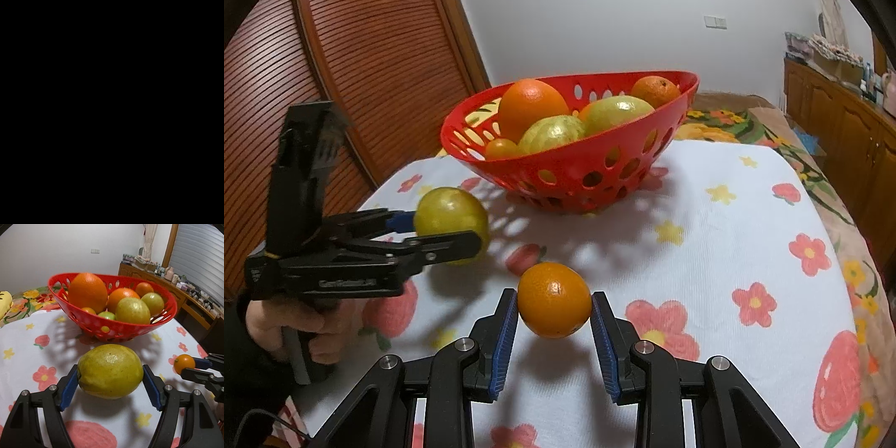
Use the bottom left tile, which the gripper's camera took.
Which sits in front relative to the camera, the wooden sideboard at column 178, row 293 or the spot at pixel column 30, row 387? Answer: the spot at pixel column 30, row 387
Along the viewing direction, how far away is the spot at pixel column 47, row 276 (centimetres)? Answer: approximately 138.7 centimetres
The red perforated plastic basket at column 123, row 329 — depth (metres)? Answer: approximately 0.118 metres
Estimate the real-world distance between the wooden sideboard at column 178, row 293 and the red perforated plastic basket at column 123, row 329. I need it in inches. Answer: approximately 53.5 inches
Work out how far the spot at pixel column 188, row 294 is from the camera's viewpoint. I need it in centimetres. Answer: approximately 104.9 centimetres
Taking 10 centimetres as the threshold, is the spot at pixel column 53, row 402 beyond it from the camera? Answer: no
